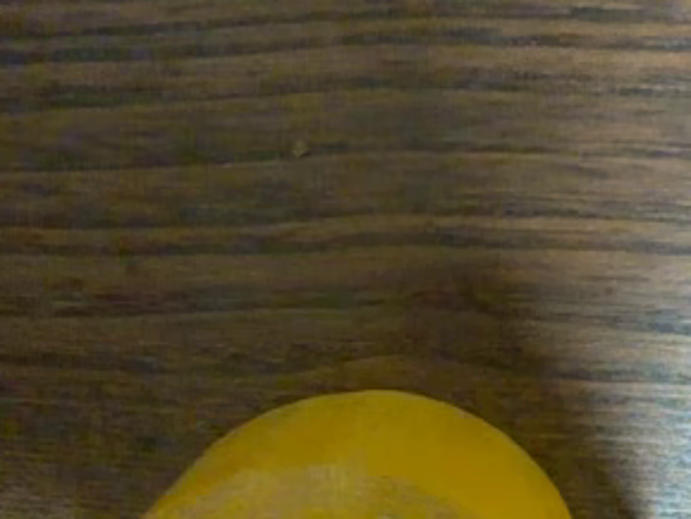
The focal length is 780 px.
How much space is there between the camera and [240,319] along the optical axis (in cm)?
9.6

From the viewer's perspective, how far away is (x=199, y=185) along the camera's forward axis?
0.093 m

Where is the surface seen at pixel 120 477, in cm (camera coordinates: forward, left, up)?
(10.6, 2.9, -2.9)

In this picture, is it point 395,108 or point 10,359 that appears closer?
point 395,108

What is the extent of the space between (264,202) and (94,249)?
22 millimetres

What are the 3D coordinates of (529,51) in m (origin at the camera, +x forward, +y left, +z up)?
(0.079, -0.019, 0.021)

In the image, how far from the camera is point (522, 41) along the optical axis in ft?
0.259

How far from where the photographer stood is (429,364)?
0.296ft

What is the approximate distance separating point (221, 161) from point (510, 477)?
0.155 ft

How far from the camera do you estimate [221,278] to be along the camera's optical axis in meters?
0.095

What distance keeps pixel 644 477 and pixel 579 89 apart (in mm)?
46

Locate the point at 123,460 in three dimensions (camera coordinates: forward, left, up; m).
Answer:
(0.105, 0.028, -0.026)

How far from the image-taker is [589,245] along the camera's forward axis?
0.268 ft

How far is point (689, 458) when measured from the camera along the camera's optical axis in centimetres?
8.4

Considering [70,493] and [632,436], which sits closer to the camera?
[632,436]

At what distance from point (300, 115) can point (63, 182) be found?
0.030 m

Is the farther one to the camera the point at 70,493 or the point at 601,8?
the point at 70,493

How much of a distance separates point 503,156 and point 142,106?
0.132ft

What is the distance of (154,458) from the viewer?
104 mm

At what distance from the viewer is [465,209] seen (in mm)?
85

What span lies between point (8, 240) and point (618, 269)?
0.072 metres
